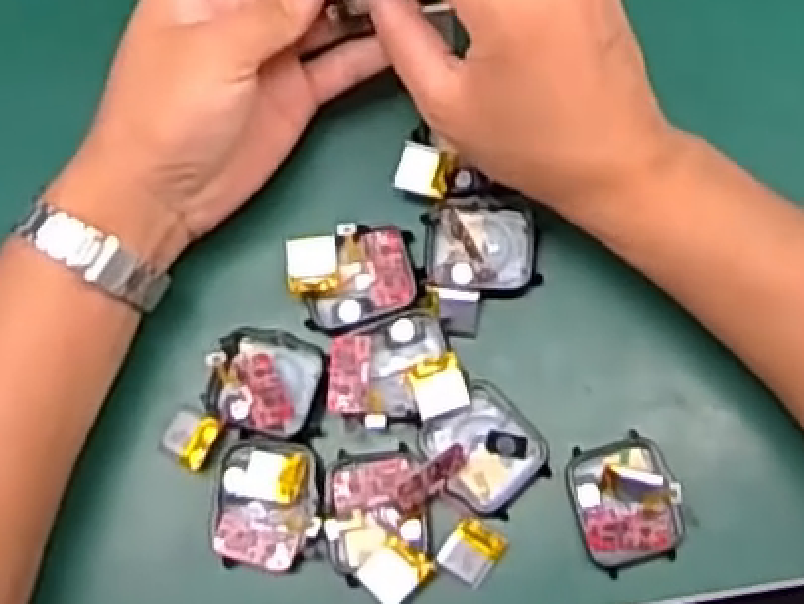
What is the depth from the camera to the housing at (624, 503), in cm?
45.3
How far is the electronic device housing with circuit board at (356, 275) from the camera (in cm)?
47.2
